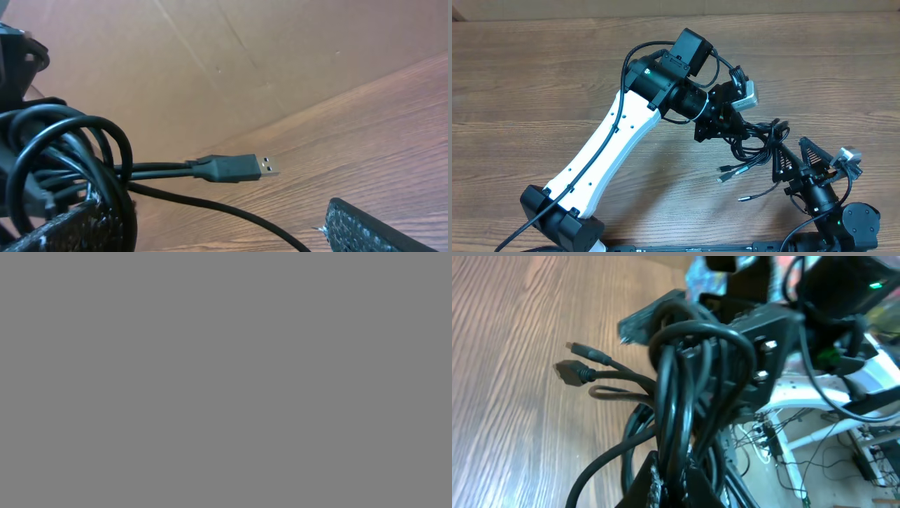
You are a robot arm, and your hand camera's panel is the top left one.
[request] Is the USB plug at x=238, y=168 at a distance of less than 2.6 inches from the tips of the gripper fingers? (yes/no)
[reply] yes
